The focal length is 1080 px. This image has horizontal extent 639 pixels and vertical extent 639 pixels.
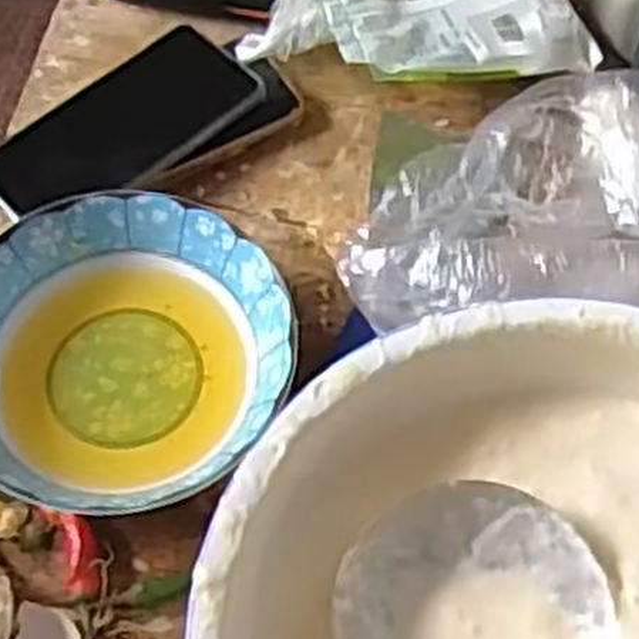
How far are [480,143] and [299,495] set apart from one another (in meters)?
0.220

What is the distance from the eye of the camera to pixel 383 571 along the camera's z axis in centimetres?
44.9

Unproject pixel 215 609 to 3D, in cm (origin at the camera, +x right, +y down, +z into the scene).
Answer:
(-3.8, 10.5, 39.4)

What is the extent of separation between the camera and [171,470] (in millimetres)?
521

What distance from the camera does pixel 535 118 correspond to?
0.599m

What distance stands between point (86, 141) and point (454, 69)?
21.4cm

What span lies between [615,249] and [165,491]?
0.233 metres

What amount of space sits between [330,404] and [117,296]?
0.552 feet

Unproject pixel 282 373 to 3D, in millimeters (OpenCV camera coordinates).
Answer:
(-18, 26, 517)

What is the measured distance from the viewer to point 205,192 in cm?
62.0

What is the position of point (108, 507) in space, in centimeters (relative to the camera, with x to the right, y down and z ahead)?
(-9.4, 8.3, 47.8)

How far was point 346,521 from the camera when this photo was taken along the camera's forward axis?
45.7 centimetres

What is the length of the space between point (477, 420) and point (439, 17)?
0.277 m

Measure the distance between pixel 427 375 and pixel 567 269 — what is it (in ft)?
0.311

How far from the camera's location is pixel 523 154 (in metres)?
0.599

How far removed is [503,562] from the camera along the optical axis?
1.513ft

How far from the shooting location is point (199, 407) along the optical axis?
1.767ft

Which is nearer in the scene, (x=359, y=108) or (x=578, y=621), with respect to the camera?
(x=578, y=621)

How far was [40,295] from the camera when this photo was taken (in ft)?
1.806

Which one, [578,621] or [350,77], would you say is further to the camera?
[350,77]
